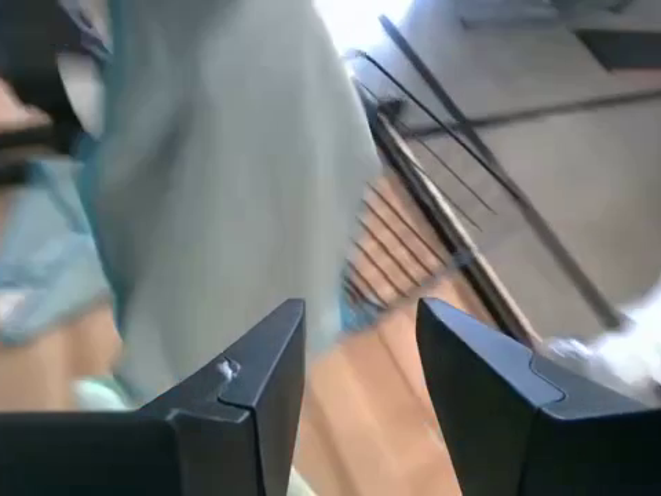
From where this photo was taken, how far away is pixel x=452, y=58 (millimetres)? 2386
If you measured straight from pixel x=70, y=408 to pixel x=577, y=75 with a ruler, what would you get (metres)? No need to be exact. 2.93
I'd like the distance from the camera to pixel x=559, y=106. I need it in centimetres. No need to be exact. 233
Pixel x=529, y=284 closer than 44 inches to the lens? nope
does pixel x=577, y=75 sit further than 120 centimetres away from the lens yep
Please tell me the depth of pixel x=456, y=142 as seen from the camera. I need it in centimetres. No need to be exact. 201
